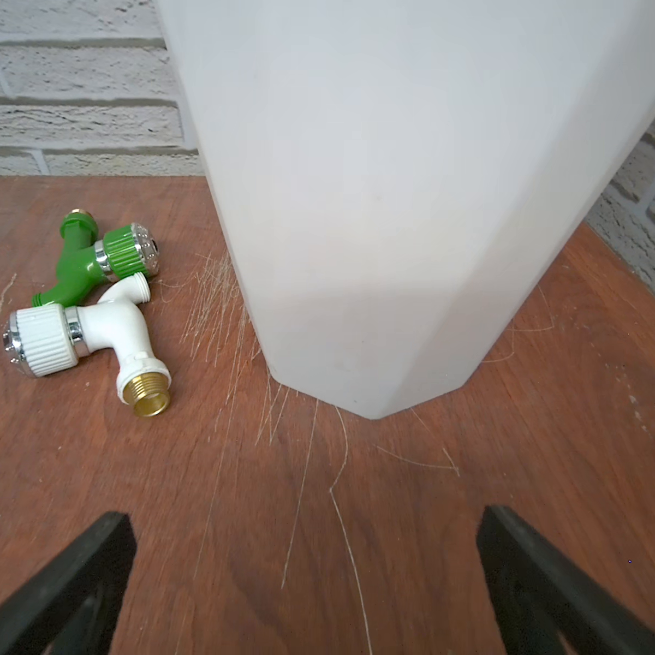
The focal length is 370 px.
- Looking at the gripper, is the bin at column 370, row 198 off to its left or its right?
- right
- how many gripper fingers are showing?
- two
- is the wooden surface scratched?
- yes, there are lots of pale scratches on it.
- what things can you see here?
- a green tap, a white tap, a big white container
